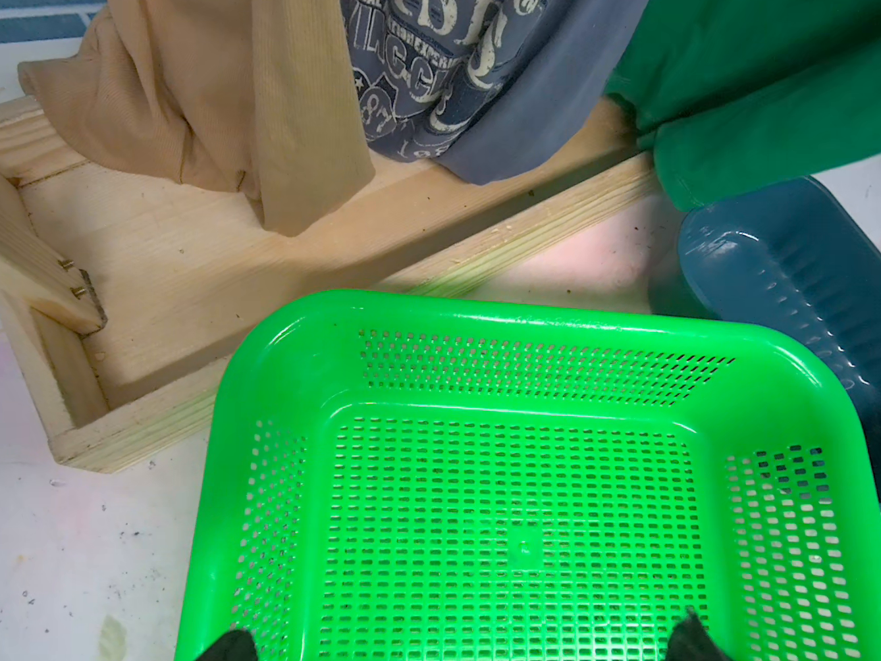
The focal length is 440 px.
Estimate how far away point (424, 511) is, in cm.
31.0
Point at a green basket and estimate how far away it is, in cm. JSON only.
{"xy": [492, 481], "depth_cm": 32.1}
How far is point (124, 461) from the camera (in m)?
0.29
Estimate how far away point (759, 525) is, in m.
0.30
